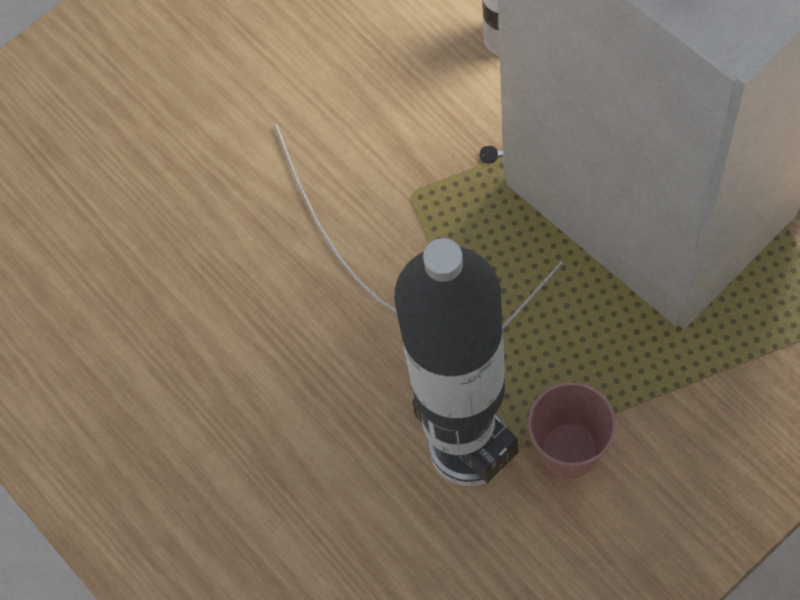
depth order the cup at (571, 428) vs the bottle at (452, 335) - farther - the cup
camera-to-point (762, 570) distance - 2.4 metres
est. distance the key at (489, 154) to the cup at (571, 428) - 0.3 metres
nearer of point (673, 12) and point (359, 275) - point (673, 12)
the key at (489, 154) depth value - 1.8 metres
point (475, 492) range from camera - 1.7 metres
